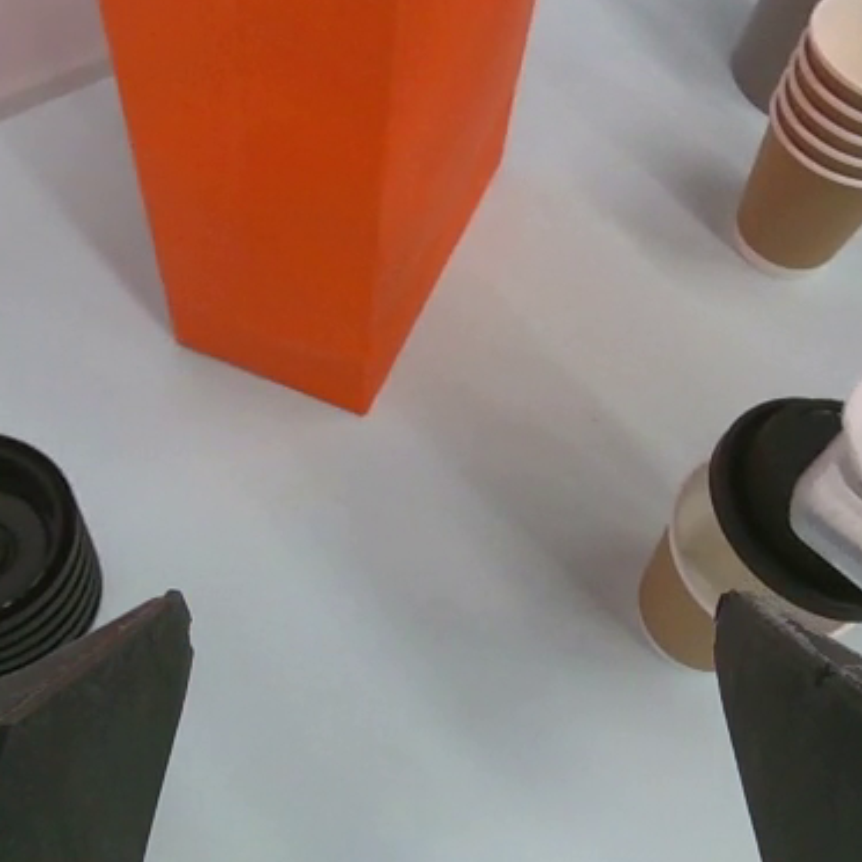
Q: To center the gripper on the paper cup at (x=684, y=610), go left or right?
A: Right.
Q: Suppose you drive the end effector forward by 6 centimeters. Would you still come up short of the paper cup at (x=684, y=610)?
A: yes
